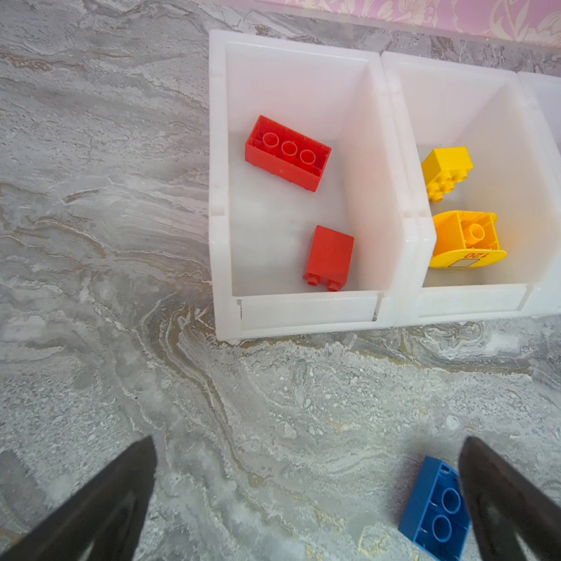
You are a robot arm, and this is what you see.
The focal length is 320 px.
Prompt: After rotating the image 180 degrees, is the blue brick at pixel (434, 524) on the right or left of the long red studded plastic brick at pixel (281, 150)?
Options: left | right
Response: left

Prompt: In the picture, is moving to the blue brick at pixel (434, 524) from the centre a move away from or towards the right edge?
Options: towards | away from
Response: towards

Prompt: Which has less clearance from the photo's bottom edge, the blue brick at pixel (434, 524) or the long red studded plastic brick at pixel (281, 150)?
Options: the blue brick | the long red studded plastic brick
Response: the blue brick

